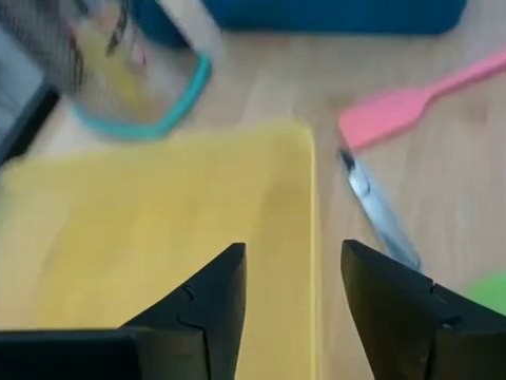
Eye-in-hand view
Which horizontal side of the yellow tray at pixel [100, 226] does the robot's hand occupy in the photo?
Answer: right
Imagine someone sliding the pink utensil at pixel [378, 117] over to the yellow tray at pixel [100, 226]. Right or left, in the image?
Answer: left
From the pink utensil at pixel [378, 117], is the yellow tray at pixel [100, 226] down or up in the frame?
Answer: down
